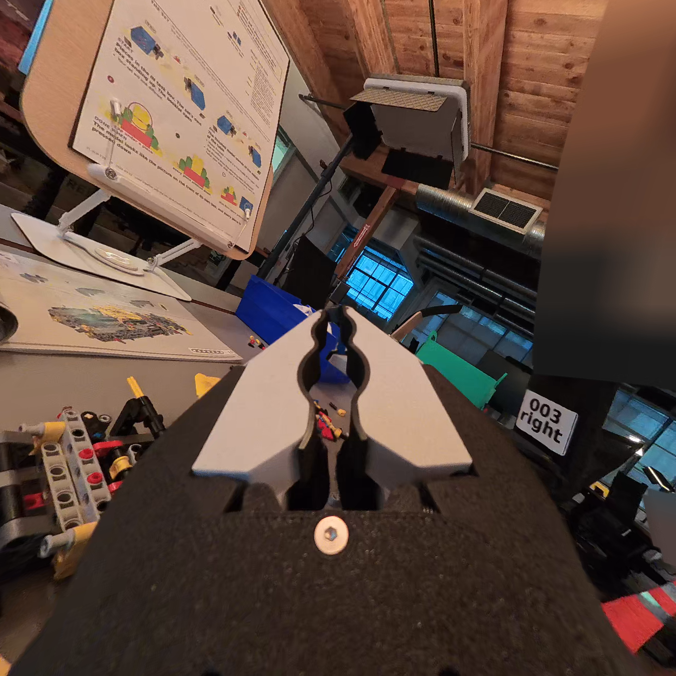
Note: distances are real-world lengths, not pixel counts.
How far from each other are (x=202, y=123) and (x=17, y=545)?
0.55 meters

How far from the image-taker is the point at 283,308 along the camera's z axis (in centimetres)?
59.4

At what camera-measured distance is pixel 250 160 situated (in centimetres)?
54.1

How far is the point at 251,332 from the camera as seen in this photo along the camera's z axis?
61.6cm

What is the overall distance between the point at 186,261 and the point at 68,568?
11.840ft

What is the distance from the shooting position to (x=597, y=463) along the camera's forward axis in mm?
852

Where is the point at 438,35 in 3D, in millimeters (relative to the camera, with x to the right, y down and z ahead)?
(961, -2891, 2712)

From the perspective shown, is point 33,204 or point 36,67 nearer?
point 36,67

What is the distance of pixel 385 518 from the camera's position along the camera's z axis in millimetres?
52

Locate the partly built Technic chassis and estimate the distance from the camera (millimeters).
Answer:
[69, 475], 139 millimeters

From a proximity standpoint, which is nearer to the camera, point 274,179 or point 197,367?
point 197,367

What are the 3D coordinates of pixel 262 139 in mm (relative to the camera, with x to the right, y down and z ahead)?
(-149, -392, 559)

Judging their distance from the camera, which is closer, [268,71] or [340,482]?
[340,482]

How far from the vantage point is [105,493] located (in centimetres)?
13.4

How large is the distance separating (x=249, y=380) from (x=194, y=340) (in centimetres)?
36.4

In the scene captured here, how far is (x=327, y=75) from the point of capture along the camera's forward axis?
400.9 centimetres

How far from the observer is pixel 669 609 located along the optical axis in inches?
53.75
